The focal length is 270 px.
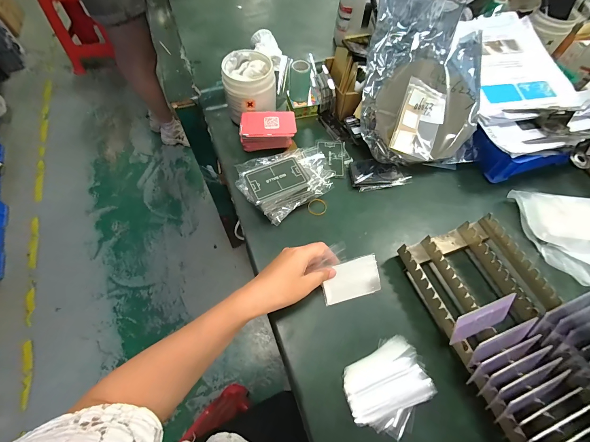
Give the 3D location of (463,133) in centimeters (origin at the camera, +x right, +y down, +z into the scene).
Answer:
(29.1, -15.1, 46.0)

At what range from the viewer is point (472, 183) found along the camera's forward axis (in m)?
0.493

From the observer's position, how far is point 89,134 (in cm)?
149.3

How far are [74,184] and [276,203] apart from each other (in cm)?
143.6

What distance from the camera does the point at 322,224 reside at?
17.70 inches

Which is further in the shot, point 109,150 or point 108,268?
point 109,150

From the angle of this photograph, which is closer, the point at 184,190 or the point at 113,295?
the point at 113,295

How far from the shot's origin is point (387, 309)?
38.8 cm

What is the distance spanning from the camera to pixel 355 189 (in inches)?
18.86

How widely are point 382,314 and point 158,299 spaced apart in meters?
1.003

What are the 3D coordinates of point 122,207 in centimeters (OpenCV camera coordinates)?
(-84.5, -6.8, 129.9)

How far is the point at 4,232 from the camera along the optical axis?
3.886 ft

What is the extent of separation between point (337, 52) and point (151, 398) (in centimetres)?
64.2

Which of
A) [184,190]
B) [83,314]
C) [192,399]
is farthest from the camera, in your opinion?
[184,190]

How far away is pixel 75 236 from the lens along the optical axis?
121.6 cm

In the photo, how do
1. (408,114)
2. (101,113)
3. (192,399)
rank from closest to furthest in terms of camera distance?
(408,114), (192,399), (101,113)

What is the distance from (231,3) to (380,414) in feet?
3.129

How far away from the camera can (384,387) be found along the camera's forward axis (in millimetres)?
323

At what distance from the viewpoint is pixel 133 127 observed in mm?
1500

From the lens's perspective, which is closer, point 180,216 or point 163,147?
point 180,216

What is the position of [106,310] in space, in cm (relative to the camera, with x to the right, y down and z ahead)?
(-75.0, 35.7, 105.9)

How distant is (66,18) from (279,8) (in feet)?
5.540

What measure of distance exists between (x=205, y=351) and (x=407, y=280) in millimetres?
294
